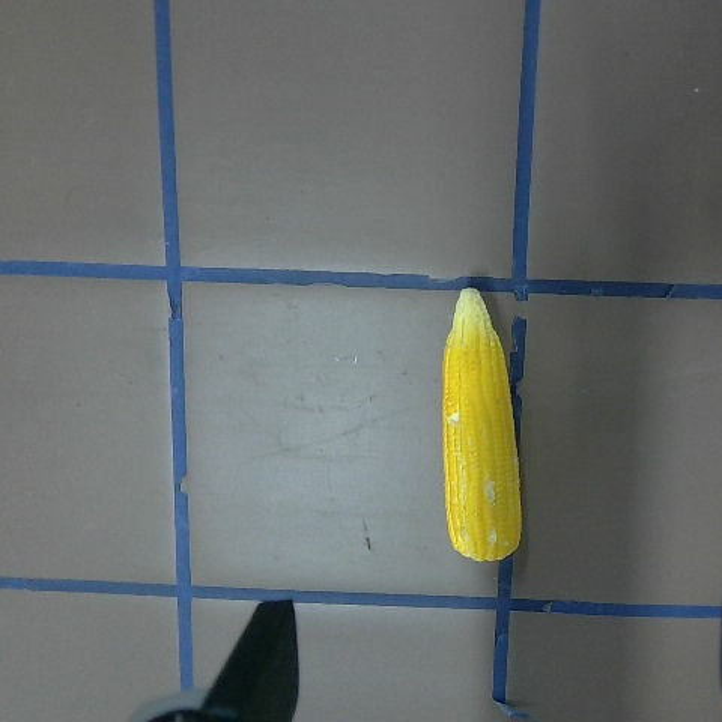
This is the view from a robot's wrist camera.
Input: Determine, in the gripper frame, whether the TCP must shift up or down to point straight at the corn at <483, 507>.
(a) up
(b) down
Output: b
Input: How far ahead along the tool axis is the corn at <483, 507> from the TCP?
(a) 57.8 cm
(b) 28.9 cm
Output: b
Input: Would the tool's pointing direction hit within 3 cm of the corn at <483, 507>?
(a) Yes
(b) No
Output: b
